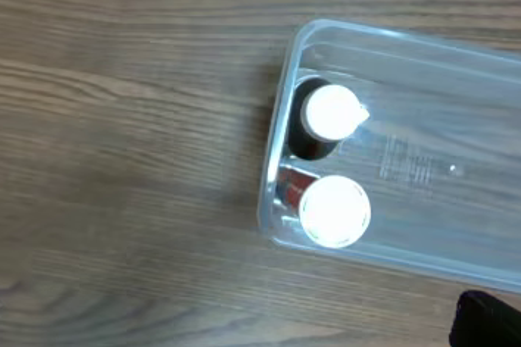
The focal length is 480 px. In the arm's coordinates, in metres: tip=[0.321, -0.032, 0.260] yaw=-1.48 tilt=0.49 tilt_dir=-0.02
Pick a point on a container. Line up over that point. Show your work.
Container: pixel (512, 153)
Where the gripper would land: (201, 196)
Offset right in the image ≈ 0.245 m
Offset up in the image ≈ 0.034 m
Image right, in the arm's axes = (cos(yaw), sin(yaw)) = (cos(-1.48), sin(-1.48)) = (0.091, -0.996)
Image up, in the arm's axes = (-sin(yaw), cos(yaw)) = (0.996, 0.091)
Move = offset right · image right + offset up · image up = 0.245 · (0.091, -0.996) + 0.034 · (0.996, 0.091) = (0.056, -0.241) m
New position = tip + move = (0.321, -0.032) + (0.056, -0.241) = (0.377, -0.273) m
Length of the move = √(0.056² + (-0.241)²) = 0.247 m
Lined up already (within 0.02 m)? 0.247 ≥ 0.02, so no
